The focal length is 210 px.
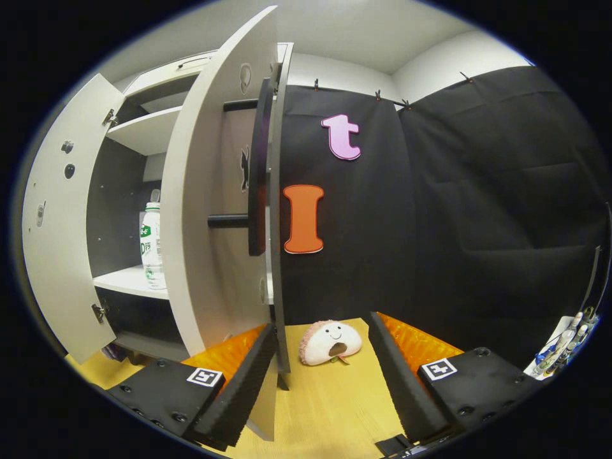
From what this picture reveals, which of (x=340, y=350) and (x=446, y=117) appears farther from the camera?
(x=446, y=117)

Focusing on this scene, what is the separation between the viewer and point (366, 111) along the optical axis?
0.887m

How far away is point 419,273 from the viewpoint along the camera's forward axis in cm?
86.6

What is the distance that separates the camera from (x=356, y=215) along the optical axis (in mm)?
841

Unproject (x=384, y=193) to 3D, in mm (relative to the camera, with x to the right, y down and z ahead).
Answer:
(359, -189, 868)

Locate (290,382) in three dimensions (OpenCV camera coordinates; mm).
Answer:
(-51, 497, 425)

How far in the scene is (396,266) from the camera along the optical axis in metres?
0.866

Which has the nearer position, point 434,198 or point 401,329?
point 401,329

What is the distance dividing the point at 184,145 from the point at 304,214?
0.687 meters

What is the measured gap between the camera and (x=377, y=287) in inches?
33.52

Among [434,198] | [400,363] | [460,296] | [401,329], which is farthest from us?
[434,198]

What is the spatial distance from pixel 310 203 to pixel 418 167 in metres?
0.612

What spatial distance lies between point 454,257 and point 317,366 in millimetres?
751

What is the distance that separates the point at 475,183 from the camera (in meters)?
0.627

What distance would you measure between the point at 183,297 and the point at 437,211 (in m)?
0.996

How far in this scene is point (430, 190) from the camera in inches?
32.71

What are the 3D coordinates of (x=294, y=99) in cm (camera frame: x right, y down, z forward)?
(-6.2, -73.4, 81.7)

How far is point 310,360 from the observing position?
495 millimetres

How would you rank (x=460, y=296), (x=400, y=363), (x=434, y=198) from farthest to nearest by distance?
(x=434, y=198), (x=460, y=296), (x=400, y=363)

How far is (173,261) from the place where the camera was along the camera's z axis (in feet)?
0.312

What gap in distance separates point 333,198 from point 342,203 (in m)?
0.045

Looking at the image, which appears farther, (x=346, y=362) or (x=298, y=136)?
(x=298, y=136)

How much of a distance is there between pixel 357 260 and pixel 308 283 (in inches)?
9.28
